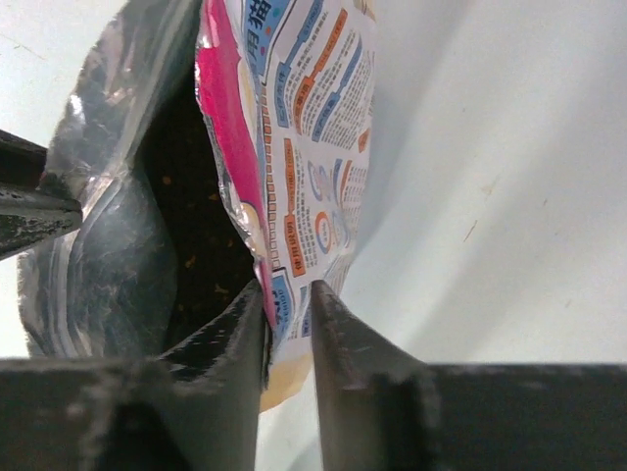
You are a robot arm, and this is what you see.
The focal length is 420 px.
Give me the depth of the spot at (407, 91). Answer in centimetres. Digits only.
43.0
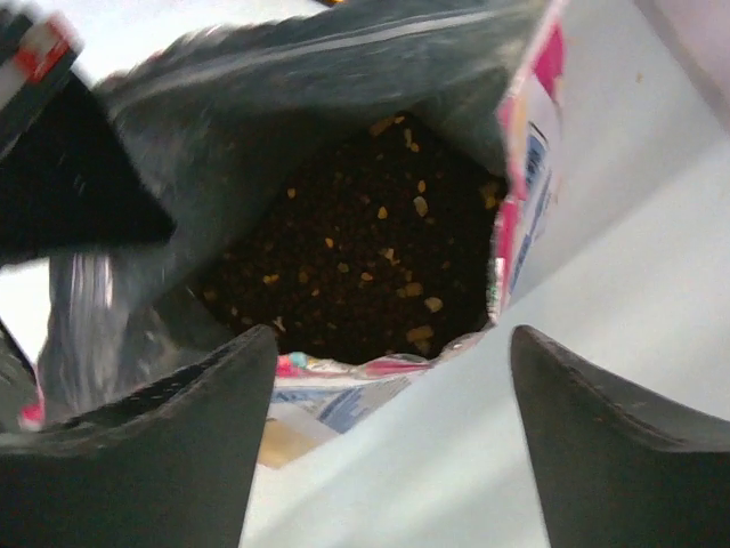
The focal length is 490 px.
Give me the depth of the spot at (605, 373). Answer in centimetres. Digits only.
9.8
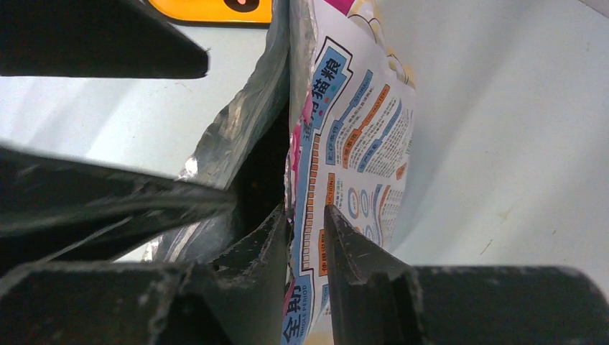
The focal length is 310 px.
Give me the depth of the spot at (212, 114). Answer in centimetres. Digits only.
45.4
